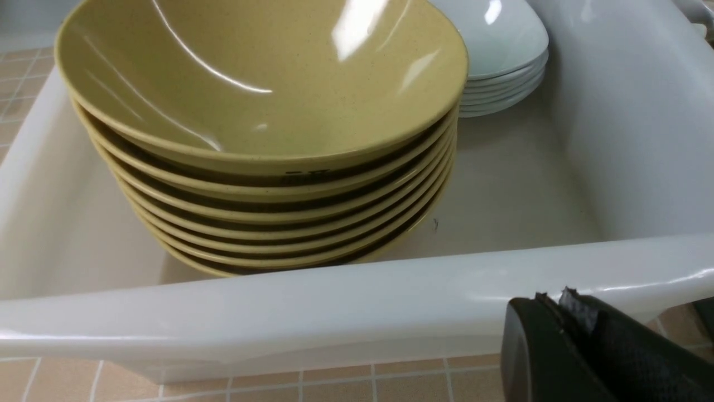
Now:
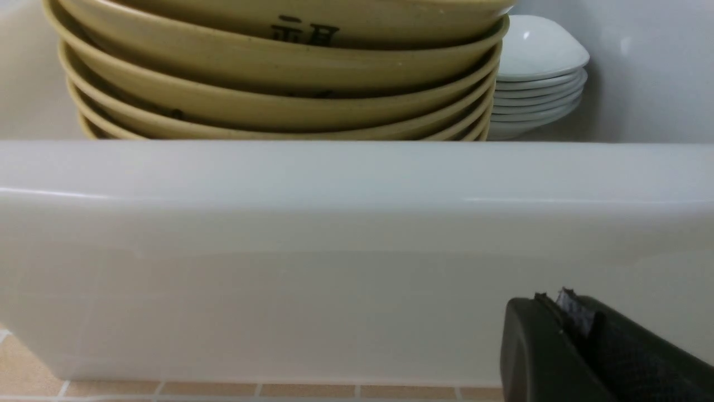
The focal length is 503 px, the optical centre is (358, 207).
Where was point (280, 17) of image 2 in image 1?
[286, 172]
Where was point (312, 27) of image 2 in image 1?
[310, 172]
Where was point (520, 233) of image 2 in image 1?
[462, 325]
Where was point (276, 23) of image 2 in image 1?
[284, 175]
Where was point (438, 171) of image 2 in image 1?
[407, 289]
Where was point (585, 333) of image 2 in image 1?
on the gripper
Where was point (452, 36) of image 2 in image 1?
[413, 141]
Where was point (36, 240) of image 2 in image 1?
[158, 358]
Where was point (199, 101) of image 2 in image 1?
[234, 221]
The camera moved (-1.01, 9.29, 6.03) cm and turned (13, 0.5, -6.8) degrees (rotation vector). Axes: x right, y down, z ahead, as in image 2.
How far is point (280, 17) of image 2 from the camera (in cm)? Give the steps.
Match in image 1: (286, 172)
Lens distortion: small
With the camera's turn undone = (286, 172) rotated by (-13, -0.5, 6.8) degrees = (279, 278)
Disparity in y = 278 - 17 = 261 px
Pixels from centre = 278 - 207 = 71 px
Depth = (focal length * move down - pixels from centre * move ahead) / disparity = (503 * 9.29 - 71 * 6.03) / 261 = (4672.87 - 428.13) / 261 = 4244.74 / 261 = 16.3 cm
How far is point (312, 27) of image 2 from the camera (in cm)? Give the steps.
Match in image 1: (310, 172)
Lens distortion: small
With the camera's turn undone = (310, 172) rotated by (-13, -0.5, 6.8) degrees = (303, 281)
Disparity in y = 281 - 27 = 254 px
Pixels from centre = 281 - 207 = 74 px
Depth = (focal length * move down - pixels from centre * move ahead) / disparity = (503 * 9.29 - 74 * 6.03) / 254 = (4672.87 - 446.22) / 254 = 4226.65 / 254 = 16.6 cm
